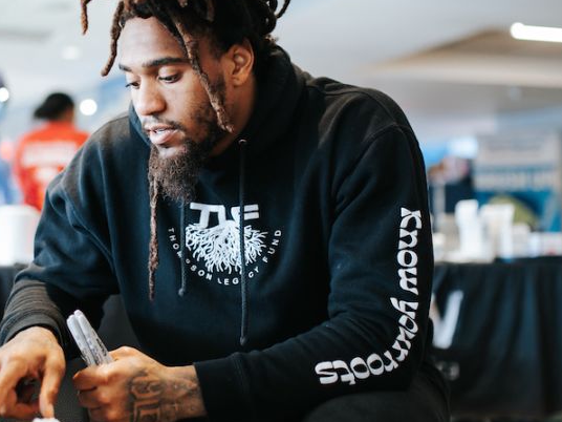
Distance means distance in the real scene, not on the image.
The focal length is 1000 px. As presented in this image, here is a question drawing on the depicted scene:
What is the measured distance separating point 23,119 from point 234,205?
49.5ft

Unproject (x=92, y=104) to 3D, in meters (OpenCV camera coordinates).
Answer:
(-2.54, -1.43, 13.24)

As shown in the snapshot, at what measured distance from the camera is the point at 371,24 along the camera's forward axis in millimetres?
7971

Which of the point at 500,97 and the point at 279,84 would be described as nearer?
the point at 279,84

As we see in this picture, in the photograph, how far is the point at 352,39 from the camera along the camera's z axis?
8.52 m

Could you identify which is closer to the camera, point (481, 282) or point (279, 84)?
point (279, 84)

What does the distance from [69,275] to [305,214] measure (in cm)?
39

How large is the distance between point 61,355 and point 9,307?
219 millimetres

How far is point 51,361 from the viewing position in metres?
1.26

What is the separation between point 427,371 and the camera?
61.3 inches

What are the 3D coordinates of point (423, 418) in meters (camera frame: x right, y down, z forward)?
(0.18, 0.27, 1.35)

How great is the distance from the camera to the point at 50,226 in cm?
162

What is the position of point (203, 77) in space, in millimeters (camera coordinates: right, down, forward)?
(-113, -196, 1449)

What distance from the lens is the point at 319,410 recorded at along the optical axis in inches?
51.6

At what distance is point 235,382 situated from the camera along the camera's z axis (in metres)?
1.28

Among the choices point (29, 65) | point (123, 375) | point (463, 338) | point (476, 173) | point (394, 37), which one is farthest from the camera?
point (476, 173)

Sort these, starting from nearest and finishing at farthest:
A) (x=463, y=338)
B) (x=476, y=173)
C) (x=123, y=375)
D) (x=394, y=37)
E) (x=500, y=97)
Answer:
(x=123, y=375) < (x=463, y=338) < (x=394, y=37) < (x=500, y=97) < (x=476, y=173)

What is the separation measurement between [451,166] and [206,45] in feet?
48.4

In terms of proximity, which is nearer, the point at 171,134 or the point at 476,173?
the point at 171,134

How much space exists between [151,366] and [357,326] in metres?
0.27

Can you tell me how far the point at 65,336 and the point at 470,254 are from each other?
350 cm

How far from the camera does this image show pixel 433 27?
816 cm

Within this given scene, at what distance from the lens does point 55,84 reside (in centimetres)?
1253
